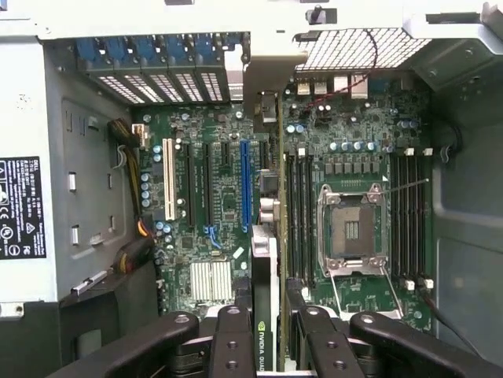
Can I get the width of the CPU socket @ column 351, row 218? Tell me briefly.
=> 76 millimetres or so.
